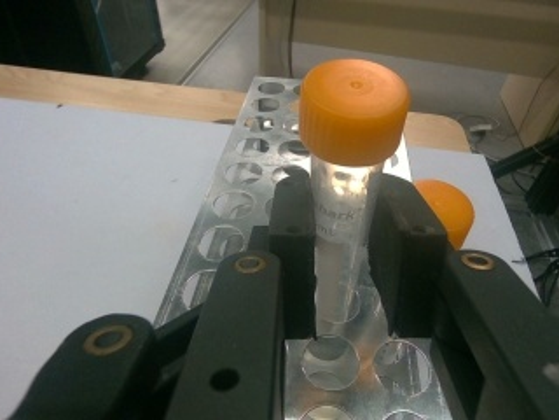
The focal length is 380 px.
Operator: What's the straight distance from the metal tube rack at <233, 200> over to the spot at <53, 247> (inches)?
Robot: It's about 5.7 in.
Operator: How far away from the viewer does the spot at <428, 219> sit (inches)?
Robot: 3.0 in or so.
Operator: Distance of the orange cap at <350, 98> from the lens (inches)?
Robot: Looks like 2.4 in.
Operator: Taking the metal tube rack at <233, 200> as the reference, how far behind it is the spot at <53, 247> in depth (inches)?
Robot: Estimated 2.9 in.
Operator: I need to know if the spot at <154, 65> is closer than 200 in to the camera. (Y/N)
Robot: Y.
